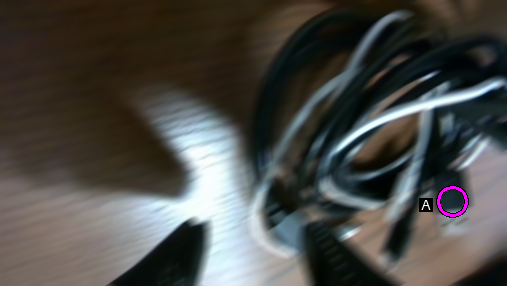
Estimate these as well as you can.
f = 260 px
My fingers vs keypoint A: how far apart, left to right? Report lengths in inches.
right: 4

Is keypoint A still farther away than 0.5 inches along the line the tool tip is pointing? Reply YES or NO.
YES

